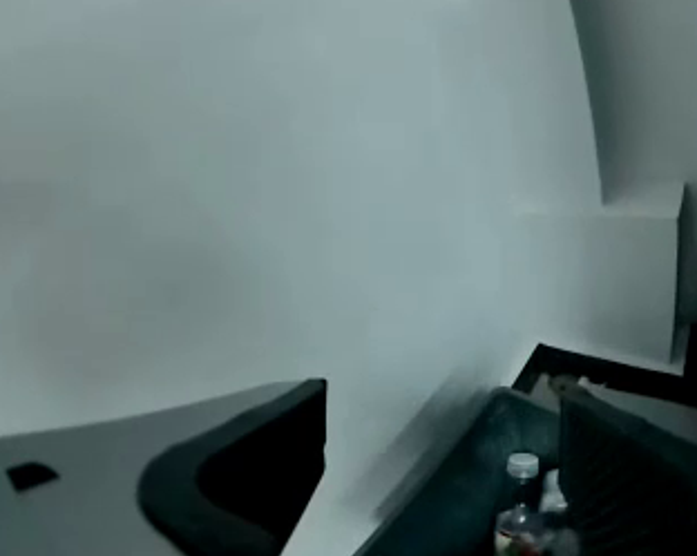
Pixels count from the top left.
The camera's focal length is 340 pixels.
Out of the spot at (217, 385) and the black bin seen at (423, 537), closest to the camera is the spot at (217, 385).
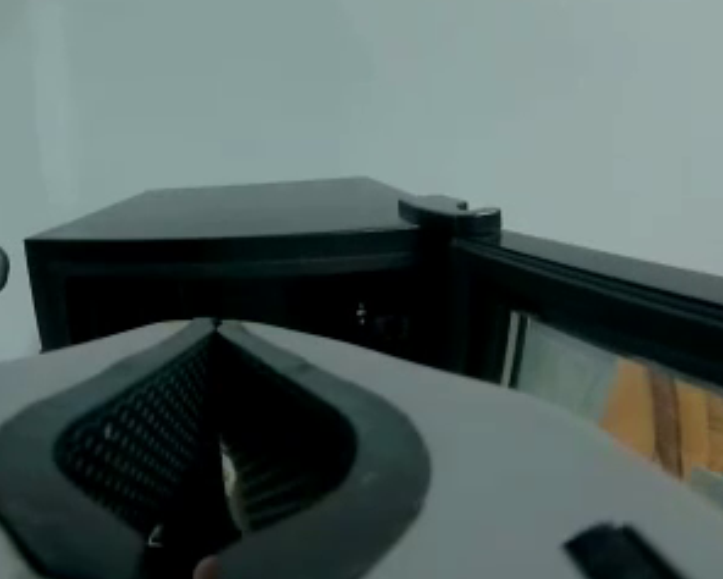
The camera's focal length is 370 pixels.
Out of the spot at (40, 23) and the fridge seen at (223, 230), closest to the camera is the fridge seen at (223, 230).
